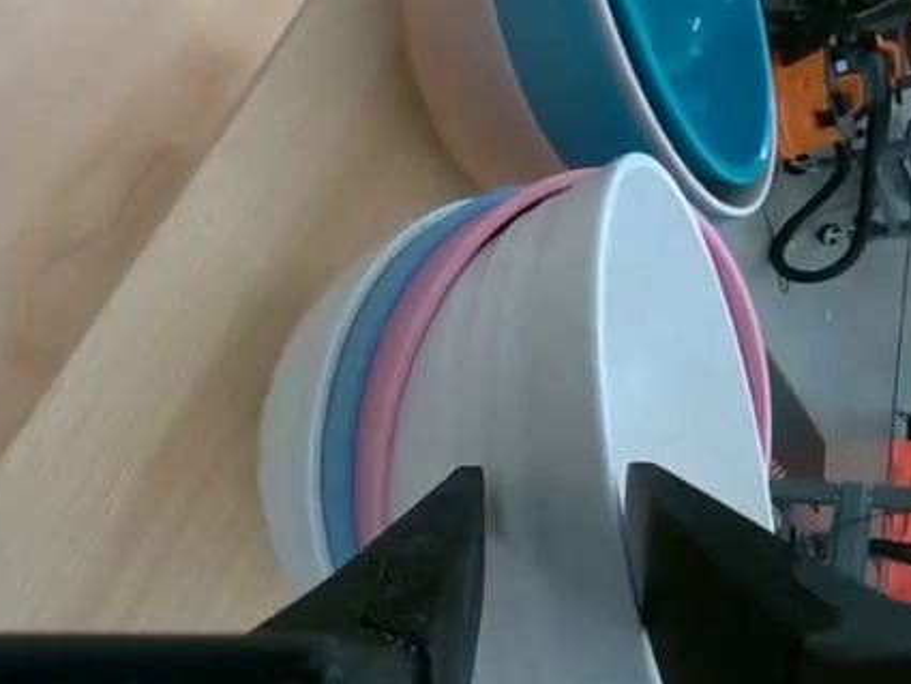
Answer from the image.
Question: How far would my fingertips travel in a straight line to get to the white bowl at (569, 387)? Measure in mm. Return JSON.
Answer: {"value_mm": 18}

